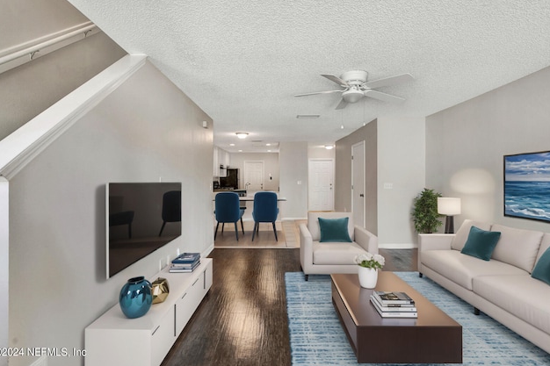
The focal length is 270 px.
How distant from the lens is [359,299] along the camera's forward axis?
2286 mm

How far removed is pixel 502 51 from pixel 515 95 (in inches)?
44.2

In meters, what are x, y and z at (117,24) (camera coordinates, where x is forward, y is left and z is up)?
(2.01, 1.18, 1.19)

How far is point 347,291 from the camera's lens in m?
2.46

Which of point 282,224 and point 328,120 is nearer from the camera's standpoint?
point 328,120

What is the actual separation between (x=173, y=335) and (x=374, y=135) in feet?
15.5

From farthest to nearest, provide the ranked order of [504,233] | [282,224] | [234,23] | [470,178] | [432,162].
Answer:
1. [282,224]
2. [432,162]
3. [470,178]
4. [504,233]
5. [234,23]

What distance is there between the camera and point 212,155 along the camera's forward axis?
5.22 m

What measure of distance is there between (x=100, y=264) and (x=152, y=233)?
58 cm

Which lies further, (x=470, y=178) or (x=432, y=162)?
(x=432, y=162)

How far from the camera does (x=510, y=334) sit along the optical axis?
2.32 metres

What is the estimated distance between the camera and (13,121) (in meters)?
2.00

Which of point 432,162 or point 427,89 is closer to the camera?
point 427,89

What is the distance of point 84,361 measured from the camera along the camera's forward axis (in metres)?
1.69

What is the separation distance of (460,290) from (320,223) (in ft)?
5.90

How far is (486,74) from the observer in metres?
3.02

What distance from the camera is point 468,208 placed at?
13.5ft

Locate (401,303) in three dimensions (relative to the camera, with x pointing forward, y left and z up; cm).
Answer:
(201, -93, -89)

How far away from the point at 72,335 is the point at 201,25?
7.36 feet

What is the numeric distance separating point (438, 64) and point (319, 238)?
2634 mm

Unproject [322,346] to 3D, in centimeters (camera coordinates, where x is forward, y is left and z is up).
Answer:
(215, -37, -129)

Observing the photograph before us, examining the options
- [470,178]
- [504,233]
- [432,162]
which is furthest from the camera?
[432,162]

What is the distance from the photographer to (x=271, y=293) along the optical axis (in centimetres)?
315
